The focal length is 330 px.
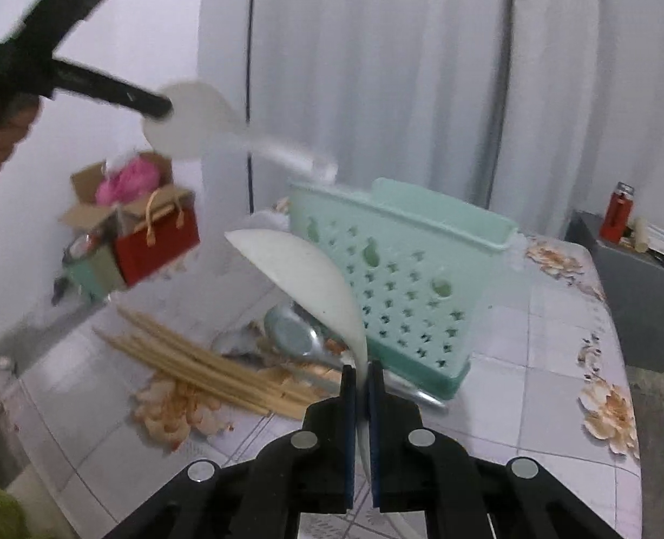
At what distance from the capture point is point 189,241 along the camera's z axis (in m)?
1.242

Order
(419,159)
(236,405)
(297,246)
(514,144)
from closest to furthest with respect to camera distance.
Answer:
(297,246)
(236,405)
(514,144)
(419,159)

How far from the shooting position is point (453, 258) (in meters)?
0.204

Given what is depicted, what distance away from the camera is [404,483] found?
0.061 meters

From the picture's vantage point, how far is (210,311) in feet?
1.164

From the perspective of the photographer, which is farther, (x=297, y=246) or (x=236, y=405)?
(x=236, y=405)

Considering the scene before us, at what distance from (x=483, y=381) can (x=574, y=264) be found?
382 millimetres

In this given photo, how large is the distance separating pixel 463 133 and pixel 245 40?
3.119 ft

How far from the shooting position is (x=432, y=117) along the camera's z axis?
1035mm

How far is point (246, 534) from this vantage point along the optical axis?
0.142 feet

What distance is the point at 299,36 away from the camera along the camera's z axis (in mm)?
1085

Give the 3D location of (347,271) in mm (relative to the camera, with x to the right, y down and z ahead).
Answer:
(12, 2, 273)

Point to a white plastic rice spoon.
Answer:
(303, 272)

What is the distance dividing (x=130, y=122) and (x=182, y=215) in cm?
55.6

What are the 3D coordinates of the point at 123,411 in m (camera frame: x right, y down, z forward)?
(-0.188, 0.120, 0.232)

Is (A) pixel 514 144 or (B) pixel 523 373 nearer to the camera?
(B) pixel 523 373

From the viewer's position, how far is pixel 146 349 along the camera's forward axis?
0.982ft

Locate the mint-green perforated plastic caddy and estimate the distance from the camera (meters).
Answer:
(416,283), 0.232 meters

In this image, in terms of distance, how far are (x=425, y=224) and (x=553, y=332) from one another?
0.835ft
